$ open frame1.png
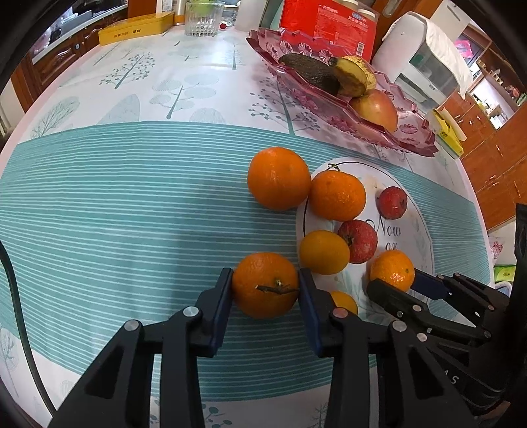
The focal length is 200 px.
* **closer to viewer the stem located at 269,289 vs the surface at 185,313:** The surface at 185,313.
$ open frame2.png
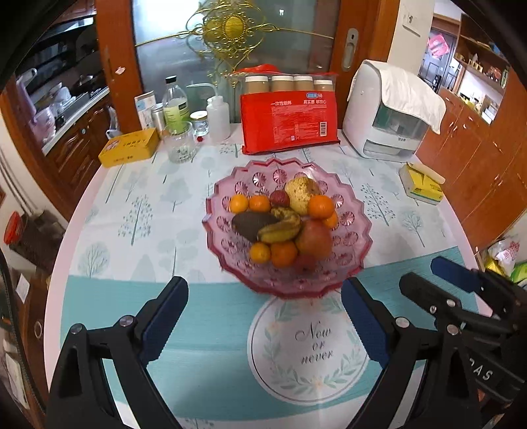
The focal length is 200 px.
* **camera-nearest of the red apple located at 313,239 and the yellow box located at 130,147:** The red apple.
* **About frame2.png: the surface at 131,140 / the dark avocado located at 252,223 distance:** 477 mm.
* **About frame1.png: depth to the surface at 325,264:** 125 mm.
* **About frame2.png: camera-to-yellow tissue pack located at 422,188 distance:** 428 mm.
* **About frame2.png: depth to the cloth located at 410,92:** 338 mm.
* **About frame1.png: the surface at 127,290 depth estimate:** 108 mm.
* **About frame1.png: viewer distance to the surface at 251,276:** 102 mm.
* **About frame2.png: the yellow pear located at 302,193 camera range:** 342 mm.
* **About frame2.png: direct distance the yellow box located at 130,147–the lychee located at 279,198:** 448 mm.
